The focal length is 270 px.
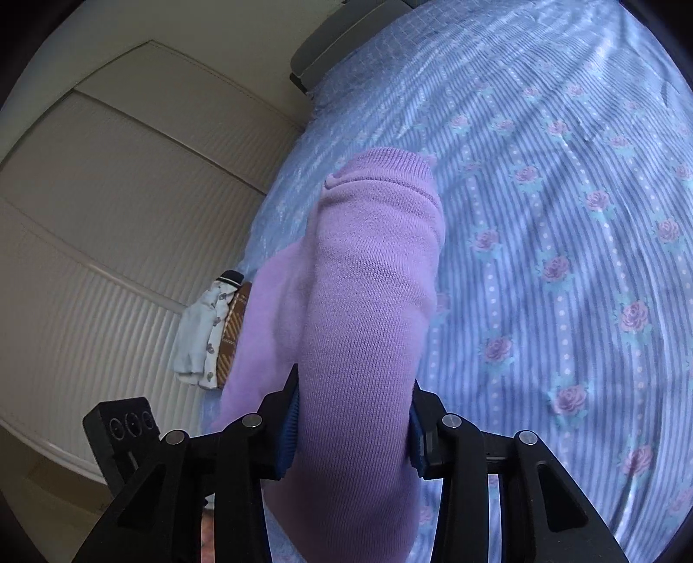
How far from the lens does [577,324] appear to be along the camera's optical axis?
0.117m

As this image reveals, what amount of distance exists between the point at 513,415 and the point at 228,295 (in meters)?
0.531

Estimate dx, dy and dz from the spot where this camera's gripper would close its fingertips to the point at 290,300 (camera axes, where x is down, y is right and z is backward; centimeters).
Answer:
(-3.5, -3.1, -0.2)

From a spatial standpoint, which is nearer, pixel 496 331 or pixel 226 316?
pixel 496 331

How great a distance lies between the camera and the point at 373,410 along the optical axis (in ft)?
0.263

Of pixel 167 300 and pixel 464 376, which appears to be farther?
pixel 167 300

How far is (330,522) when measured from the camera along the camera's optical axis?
7.2 centimetres

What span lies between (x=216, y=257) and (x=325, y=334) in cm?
140.6

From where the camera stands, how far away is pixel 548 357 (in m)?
0.125

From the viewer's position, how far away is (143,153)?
3.330 ft

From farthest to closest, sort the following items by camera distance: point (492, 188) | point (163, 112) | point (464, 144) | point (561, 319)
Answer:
point (163, 112), point (464, 144), point (492, 188), point (561, 319)

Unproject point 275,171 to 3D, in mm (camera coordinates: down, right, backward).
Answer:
(-889, -523, -1680)

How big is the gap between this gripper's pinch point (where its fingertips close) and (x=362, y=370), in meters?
0.047

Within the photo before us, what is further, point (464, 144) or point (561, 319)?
point (464, 144)

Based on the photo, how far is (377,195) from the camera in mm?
103

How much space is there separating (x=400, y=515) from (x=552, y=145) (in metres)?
0.271

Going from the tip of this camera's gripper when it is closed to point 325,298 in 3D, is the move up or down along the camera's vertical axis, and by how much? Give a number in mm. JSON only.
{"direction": "up", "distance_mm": 36}

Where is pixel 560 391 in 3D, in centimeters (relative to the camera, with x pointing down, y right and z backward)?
(5.5, 12.3, -11.2)

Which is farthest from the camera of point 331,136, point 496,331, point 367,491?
point 331,136

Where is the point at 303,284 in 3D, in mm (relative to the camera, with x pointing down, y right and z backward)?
(-7, -23, -128)

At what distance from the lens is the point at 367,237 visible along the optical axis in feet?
0.323

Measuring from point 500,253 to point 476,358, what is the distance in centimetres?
7.8

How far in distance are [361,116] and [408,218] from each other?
1.802 ft

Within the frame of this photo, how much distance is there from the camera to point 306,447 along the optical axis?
0.083 meters

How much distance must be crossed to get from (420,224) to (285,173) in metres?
0.859

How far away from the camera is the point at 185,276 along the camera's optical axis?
3.748ft

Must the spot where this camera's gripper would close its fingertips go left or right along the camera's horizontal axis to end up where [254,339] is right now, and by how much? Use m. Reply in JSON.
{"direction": "left", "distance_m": 0.054}
